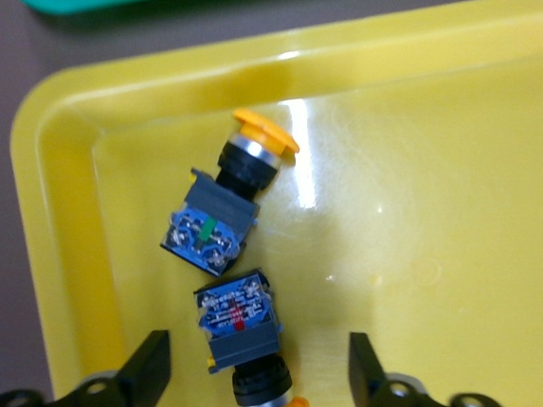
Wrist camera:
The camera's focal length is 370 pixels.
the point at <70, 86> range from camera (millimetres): 179
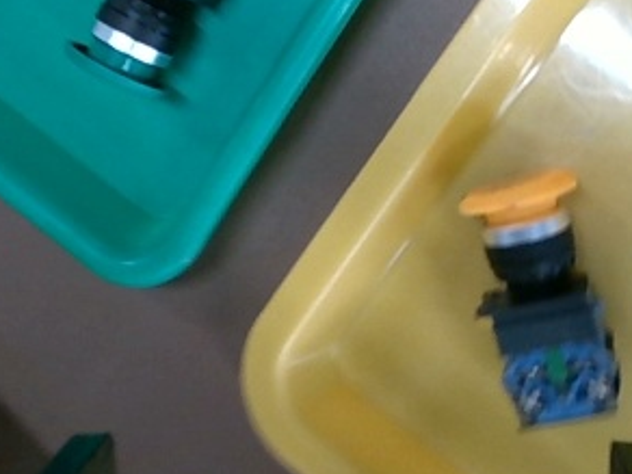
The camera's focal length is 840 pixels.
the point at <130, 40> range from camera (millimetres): 292
